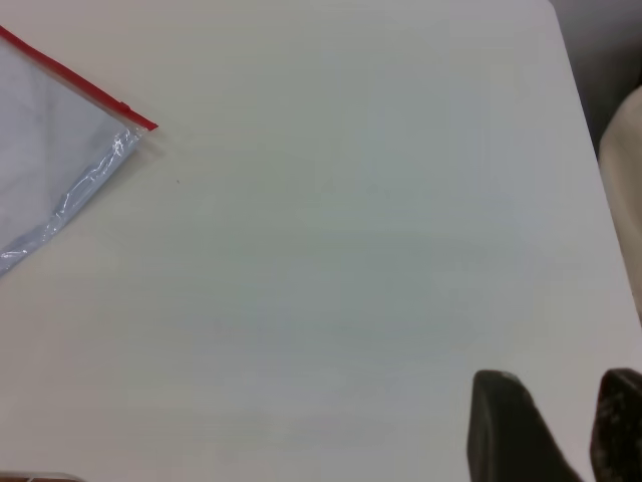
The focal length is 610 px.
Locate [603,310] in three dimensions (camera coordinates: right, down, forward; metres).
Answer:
(0.242, 0.054, 0.517)

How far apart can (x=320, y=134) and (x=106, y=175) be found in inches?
8.14

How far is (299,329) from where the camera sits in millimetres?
502

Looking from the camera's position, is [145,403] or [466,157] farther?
[466,157]

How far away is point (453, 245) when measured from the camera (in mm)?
544

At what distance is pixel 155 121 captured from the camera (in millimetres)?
609

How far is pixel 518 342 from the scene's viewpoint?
500 millimetres

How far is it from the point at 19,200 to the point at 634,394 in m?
0.56

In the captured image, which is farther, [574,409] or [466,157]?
[466,157]

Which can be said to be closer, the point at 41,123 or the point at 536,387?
the point at 536,387

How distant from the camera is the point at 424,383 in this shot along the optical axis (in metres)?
0.48

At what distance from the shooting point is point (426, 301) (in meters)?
0.52

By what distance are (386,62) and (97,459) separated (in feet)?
1.54

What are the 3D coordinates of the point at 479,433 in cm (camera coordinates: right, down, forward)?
(2.6, 3.0, 9.9)

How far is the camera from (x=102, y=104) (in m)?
0.61

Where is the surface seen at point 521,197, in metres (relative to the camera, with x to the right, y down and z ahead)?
(0.191, -0.046, 0.572)

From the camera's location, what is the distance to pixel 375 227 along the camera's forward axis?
55.2cm

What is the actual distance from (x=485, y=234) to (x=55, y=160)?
405 millimetres

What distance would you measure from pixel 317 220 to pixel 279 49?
0.722 ft

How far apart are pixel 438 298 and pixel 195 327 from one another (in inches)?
8.09

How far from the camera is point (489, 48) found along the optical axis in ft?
2.19
